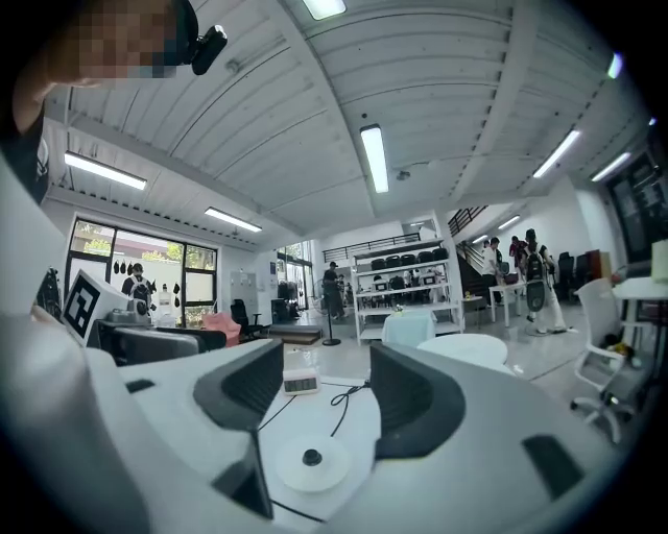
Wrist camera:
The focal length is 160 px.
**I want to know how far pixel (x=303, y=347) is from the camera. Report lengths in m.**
3.02

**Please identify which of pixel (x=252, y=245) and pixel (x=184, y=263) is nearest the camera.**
pixel (x=184, y=263)

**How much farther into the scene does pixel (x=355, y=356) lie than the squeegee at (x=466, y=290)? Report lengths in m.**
not in the image

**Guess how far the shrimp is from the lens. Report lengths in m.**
not in the image

